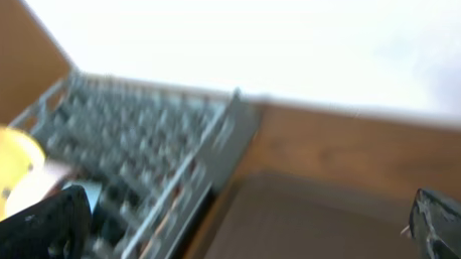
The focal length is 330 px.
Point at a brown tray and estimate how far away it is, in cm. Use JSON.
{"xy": [299, 228], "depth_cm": 44.6}
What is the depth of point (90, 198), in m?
0.474
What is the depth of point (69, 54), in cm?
94.7
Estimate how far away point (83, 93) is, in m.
0.806
